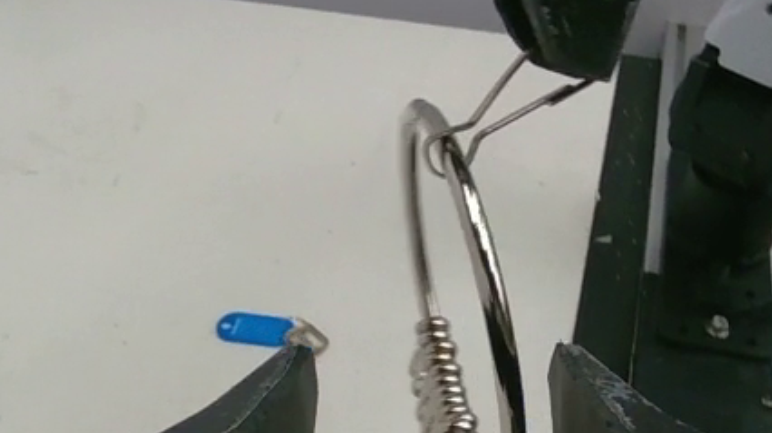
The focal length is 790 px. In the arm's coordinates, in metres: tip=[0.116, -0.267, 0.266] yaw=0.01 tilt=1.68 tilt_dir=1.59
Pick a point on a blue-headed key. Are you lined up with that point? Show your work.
Blue-headed key: at (256, 325)
Spot straight below the gripper: below the picture
Gap right in the picture ~ -0.112 m
Gap up in the picture ~ 0.223 m
Picture right, in the arm's axes = (cos(yaw), sin(yaw)) = (cos(0.01), sin(0.01)) = (1.000, 0.010)
Picture up, in the arm's axes = (-sin(yaw), cos(yaw)) = (-0.010, 1.000)
Move = gap right * picture right + gap up * picture up = -0.112 * (1.000, 0.010) + 0.223 * (-0.010, 1.000) = (-0.114, 0.222) m
Target = tip + move = (0.116, -0.267) + (-0.114, 0.222) = (0.002, -0.045) m
Length of the move = sqrt((-0.114)**2 + 0.222**2) = 0.250 m
Lined up (within 0.02 m)? 0.250 >= 0.02, so no
